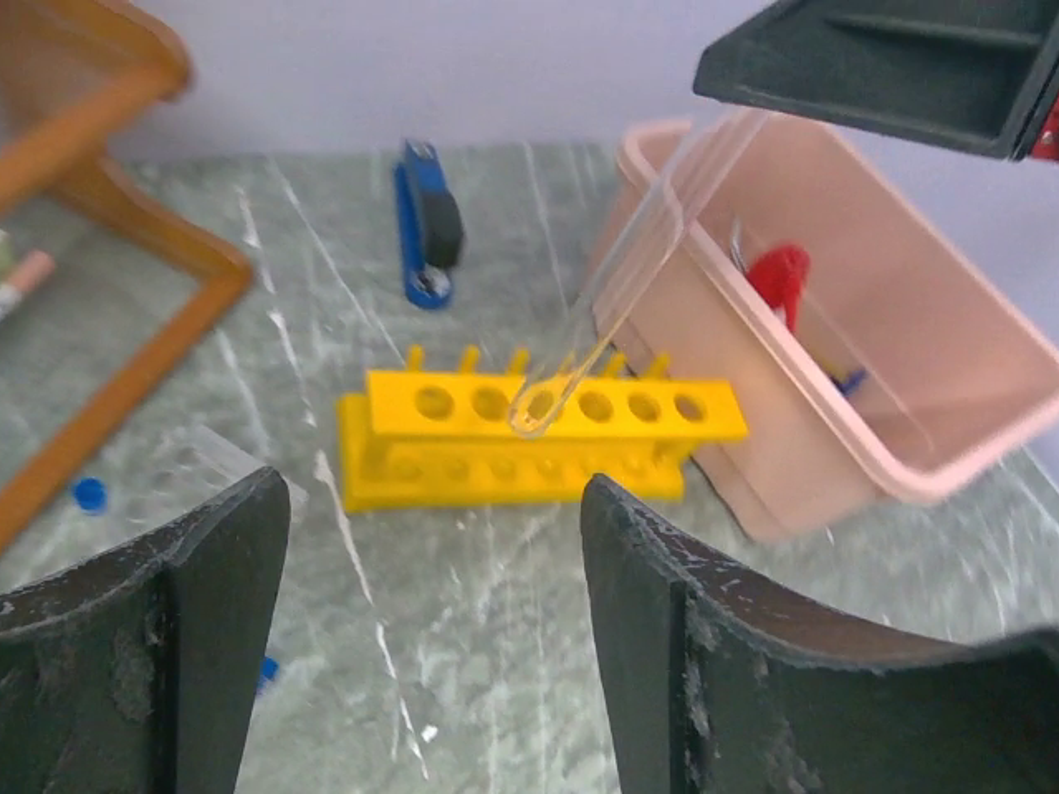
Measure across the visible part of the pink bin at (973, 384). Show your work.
Real span ≈ 23.9 cm
Opposite edges: (708, 477), (946, 239)
Apparent span = √((946 - 708)² + (477 - 239)²) = 337 px
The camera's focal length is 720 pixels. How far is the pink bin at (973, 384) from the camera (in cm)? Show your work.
Depth = focal length · real span / apparent span = 720 · 23.9 / 337 = 51.1 cm
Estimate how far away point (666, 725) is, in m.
0.09
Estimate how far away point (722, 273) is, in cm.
41.8
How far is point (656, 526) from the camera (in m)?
0.11
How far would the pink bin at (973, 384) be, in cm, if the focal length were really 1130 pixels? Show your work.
Depth = focal length · real span / apparent span = 1130 · 23.9 / 337 = 80.1 cm
